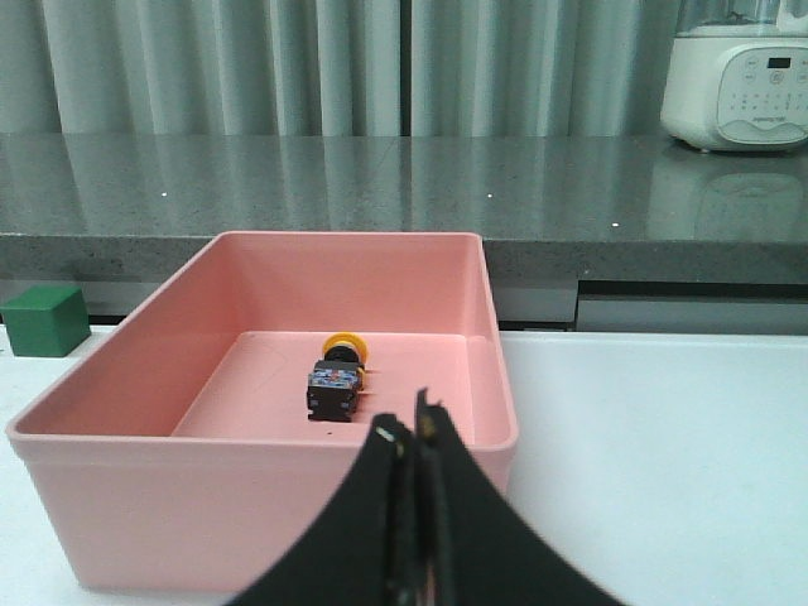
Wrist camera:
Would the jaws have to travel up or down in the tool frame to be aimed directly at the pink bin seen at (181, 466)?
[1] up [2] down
2
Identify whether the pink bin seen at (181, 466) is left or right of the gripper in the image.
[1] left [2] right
1
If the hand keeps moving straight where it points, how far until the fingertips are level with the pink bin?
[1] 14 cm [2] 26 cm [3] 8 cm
1
